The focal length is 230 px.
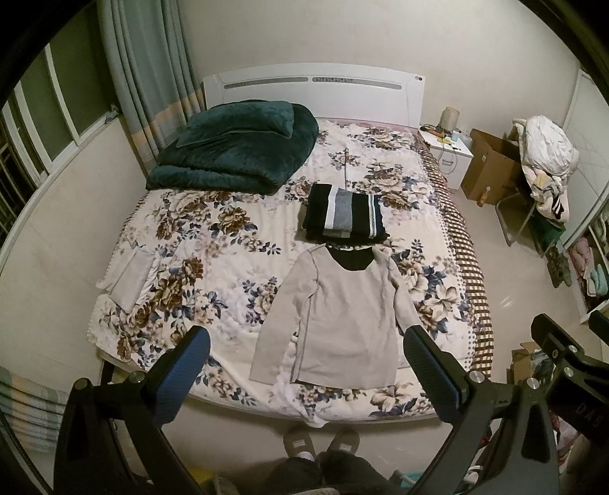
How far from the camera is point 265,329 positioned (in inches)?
26.95

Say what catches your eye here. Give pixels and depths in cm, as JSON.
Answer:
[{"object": "small folded grey cloth", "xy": [133, 278], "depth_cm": 72.1}, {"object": "floral bedspread", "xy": [213, 244], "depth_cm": 87.6}, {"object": "folded dark green blanket", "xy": [236, 152], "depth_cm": 100.2}]

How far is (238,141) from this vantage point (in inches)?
41.08

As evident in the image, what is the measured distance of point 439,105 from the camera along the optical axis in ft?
4.647

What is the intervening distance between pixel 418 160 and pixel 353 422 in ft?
4.540

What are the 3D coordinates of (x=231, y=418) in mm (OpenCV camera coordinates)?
(-360, 772, 869)

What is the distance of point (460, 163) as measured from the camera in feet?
4.800

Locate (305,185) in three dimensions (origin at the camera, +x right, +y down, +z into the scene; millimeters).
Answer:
(-10, -338, 1078)

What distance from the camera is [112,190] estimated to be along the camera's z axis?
98.3 cm

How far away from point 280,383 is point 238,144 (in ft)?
3.471

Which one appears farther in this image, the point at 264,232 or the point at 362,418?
the point at 264,232

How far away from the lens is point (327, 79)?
4.592 feet

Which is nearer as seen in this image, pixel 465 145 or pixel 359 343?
pixel 359 343

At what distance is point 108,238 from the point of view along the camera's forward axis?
98.0 cm

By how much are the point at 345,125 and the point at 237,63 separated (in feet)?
3.443

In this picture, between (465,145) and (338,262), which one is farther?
(465,145)

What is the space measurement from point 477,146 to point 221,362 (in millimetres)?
2320

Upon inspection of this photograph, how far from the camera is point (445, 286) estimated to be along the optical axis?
0.733 meters
